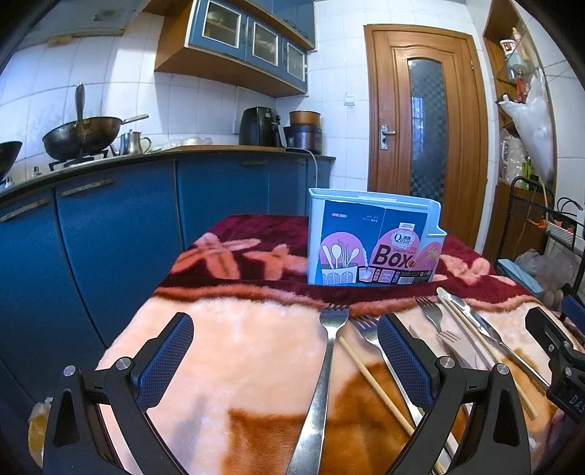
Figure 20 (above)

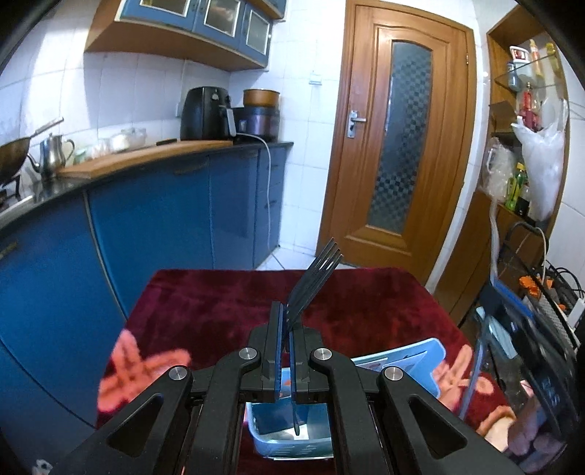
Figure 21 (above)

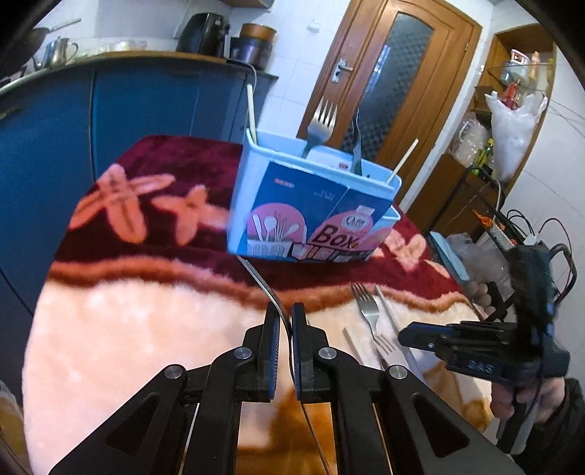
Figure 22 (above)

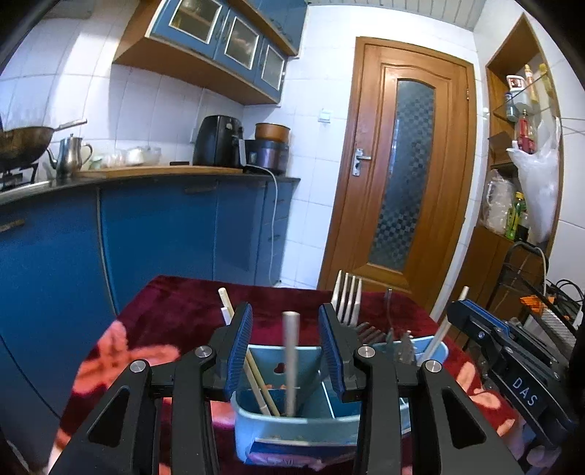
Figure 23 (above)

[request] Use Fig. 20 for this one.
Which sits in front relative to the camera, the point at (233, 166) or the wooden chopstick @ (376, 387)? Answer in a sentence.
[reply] From the camera's viewpoint, the closer of the point at (233, 166) and the wooden chopstick @ (376, 387) is the wooden chopstick @ (376, 387).
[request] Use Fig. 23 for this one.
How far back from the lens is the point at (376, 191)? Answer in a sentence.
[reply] The point at (376, 191) has a depth from the camera of 130.1 cm.
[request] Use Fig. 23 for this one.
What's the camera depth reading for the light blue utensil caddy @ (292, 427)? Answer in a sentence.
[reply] The distance between the lens and the light blue utensil caddy @ (292, 427) is 9.6 cm.
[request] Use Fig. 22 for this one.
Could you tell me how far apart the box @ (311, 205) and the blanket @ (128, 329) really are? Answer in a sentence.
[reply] Going straight from the box @ (311, 205) to the blanket @ (128, 329) covers 17.6 cm.
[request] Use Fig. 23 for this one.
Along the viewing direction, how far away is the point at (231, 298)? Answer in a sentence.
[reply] Looking through the camera, the point at (231, 298) is about 38.9 cm away.
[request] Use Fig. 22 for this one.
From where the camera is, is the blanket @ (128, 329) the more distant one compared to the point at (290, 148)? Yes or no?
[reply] no
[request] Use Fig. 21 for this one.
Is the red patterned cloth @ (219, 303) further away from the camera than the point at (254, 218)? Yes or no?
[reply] no
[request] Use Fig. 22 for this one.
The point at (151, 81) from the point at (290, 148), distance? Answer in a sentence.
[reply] The straight-line distance between the point at (151, 81) and the point at (290, 148) is 60.8 cm.
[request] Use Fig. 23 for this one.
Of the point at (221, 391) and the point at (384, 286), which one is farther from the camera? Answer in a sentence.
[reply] Comparing the point at (221, 391) and the point at (384, 286), the more distant object is the point at (384, 286).
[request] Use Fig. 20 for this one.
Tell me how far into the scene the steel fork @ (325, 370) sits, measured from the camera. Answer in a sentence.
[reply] The camera depth at the steel fork @ (325, 370) is 14.5 cm.
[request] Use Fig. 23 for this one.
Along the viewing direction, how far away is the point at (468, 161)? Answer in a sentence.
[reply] From the lens, the point at (468, 161) is about 98.8 cm away.
